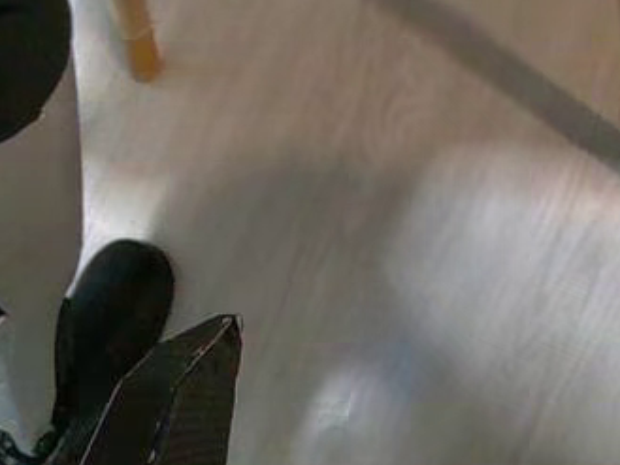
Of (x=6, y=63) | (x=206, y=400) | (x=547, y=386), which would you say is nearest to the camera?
(x=206, y=400)

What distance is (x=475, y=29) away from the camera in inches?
22.42

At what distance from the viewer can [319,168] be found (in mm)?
599

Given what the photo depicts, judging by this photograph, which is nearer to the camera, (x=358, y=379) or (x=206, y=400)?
(x=206, y=400)

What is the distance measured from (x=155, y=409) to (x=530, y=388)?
489mm

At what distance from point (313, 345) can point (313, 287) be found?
0.146 feet

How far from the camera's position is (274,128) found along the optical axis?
0.613 meters

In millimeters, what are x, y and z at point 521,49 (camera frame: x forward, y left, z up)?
(556, -158, 137)

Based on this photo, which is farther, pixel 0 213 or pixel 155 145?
pixel 155 145

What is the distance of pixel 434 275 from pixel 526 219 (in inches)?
3.15

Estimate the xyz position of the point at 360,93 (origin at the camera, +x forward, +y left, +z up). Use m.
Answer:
(0.594, -0.041, 0.108)

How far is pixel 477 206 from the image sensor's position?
21.97 inches

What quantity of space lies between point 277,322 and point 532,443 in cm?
21.1

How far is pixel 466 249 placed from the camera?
558mm

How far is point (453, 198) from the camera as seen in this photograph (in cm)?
56.4

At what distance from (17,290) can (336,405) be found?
266 millimetres

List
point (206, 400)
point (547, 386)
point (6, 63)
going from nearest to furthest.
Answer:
point (206, 400)
point (6, 63)
point (547, 386)

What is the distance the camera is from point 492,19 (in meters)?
0.565

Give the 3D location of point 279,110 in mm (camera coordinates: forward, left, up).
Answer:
(613, 22, 97)

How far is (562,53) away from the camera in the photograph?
1.790 feet

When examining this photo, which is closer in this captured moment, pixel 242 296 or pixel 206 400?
pixel 206 400

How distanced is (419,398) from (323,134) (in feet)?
0.705

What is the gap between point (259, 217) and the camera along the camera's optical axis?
61.0 cm
